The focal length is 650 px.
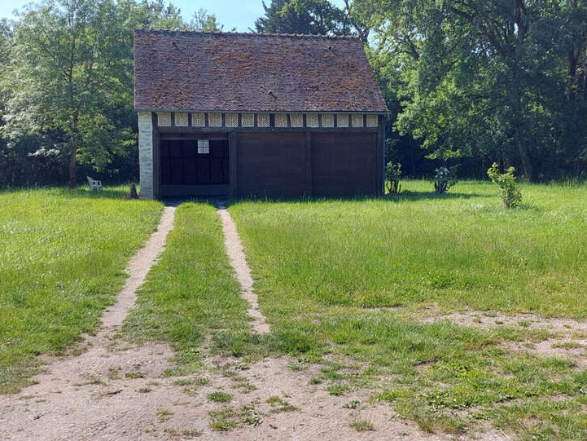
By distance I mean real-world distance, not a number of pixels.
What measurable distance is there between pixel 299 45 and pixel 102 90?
8.06 meters

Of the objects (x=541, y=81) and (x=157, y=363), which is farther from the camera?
(x=541, y=81)

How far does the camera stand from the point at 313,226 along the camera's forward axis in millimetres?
13072

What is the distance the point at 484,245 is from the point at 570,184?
1722cm

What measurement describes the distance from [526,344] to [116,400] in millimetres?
3452

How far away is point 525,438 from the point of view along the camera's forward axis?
369 cm

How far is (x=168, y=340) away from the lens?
587cm

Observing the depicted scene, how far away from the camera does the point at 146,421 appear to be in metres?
4.06

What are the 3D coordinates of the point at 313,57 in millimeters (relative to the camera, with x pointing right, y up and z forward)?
(765, 6050, 24066)

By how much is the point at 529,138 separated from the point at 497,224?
17.9 m

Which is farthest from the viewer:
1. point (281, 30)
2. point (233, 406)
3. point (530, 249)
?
point (281, 30)

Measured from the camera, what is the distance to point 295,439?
3808 mm

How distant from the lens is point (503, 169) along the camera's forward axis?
3569 cm

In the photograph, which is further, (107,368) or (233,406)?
(107,368)

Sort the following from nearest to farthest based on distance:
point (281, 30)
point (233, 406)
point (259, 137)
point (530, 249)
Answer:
point (233, 406)
point (530, 249)
point (259, 137)
point (281, 30)

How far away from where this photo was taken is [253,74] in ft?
74.8

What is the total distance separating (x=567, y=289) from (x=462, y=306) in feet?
4.95

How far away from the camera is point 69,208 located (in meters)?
17.2

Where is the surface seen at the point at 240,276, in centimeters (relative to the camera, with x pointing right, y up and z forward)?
(-70, -75, 869)

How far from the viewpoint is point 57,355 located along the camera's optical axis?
5537 millimetres

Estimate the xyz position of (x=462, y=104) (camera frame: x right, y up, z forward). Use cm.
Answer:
(790, 539, 2998)

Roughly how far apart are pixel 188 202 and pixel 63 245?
33.1 ft

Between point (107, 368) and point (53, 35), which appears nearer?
point (107, 368)
